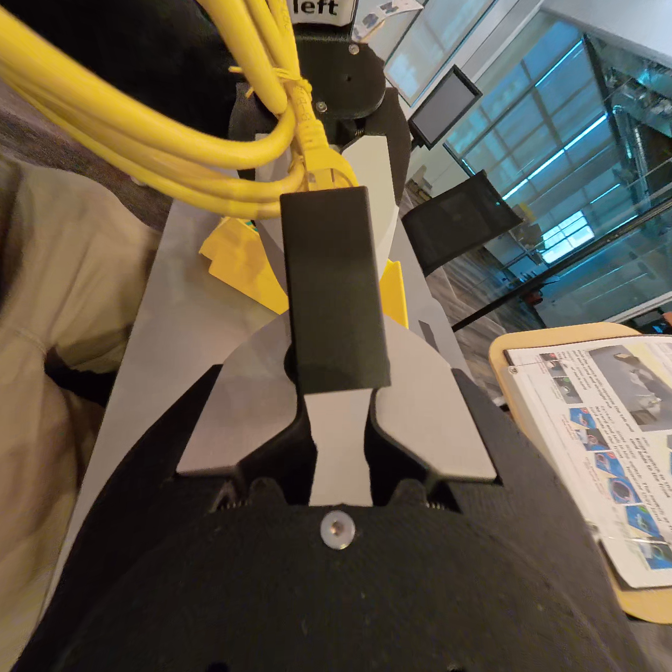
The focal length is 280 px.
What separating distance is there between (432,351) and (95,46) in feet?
1.057

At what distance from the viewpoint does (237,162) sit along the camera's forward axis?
83mm

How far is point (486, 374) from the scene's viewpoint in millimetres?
2811

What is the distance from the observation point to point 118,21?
0.660 feet

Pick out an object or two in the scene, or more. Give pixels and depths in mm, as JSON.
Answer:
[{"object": "switch", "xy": [334, 287], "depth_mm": 76}, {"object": "grey table", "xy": [153, 327], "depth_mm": 293}]

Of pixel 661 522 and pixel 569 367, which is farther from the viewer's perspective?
pixel 569 367

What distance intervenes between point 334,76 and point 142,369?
27.5cm

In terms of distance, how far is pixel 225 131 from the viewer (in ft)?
0.807

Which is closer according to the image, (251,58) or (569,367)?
(251,58)

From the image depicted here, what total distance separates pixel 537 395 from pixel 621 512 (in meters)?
0.144

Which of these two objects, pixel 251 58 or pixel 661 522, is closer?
pixel 251 58

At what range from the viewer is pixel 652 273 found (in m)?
4.126

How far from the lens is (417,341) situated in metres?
0.104

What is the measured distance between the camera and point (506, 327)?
168.67 inches

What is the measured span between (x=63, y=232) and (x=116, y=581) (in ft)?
1.156

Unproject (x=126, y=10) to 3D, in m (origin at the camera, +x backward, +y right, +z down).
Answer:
(-0.199, -0.148, -0.230)

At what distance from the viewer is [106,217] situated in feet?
1.058

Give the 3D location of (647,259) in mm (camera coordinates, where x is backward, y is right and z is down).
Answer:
(-4214, 4659, -1143)
